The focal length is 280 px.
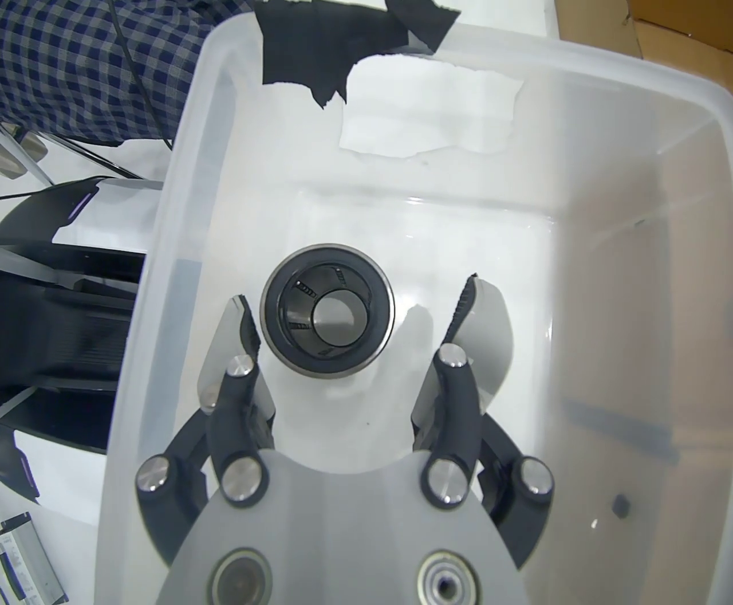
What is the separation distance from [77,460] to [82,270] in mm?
346

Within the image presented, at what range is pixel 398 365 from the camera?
16.7cm

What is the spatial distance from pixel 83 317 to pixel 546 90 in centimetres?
66.0

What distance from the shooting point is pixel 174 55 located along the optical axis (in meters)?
0.263

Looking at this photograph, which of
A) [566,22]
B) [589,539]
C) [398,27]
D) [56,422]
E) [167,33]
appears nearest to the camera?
[398,27]

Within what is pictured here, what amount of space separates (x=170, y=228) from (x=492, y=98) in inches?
4.82

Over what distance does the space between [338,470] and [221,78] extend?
0.642 ft

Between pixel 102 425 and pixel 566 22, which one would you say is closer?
pixel 566 22

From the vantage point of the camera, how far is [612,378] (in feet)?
0.394

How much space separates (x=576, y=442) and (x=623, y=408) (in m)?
0.035

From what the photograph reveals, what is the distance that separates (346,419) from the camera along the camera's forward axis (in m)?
0.164

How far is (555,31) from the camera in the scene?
0.191 metres

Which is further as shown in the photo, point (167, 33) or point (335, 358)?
point (167, 33)

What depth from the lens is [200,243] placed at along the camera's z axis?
8.9 cm

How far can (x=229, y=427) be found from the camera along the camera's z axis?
7.0 cm

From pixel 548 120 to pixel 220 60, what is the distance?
0.126 meters

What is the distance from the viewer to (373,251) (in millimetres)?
176

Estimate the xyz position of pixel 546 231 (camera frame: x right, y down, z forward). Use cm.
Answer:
(12.4, -4.0, 17.1)

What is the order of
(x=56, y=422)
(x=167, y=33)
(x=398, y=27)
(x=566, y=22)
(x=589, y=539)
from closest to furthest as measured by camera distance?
(x=398, y=27), (x=589, y=539), (x=566, y=22), (x=167, y=33), (x=56, y=422)

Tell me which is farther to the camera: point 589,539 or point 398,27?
point 589,539

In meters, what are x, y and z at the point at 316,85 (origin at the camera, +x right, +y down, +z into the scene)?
(-0.015, -0.083, 0.106)

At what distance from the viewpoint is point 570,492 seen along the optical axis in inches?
5.15

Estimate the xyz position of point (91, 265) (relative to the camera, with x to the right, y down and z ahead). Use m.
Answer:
(-0.485, -0.051, 0.483)
